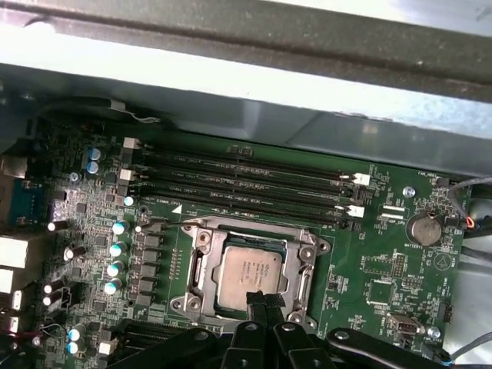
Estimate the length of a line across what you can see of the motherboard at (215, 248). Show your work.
True size ≈ 28.3 cm
Opposite edges: (53, 244), (458, 256)
Size in the image = √((458 − 53)² + (256 − 244)²) = 405 px
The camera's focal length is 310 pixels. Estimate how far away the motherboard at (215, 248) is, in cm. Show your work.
Distance = focal length × true size ÷ size in the image = 310 × 28.3 ÷ 405 = 21.7 cm
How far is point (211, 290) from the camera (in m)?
0.203
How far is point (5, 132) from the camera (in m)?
0.152
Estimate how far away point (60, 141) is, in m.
0.207
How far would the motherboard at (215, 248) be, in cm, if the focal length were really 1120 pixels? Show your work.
Distance = focal length × true size ÷ size in the image = 1120 × 28.3 ÷ 405 = 78.3 cm
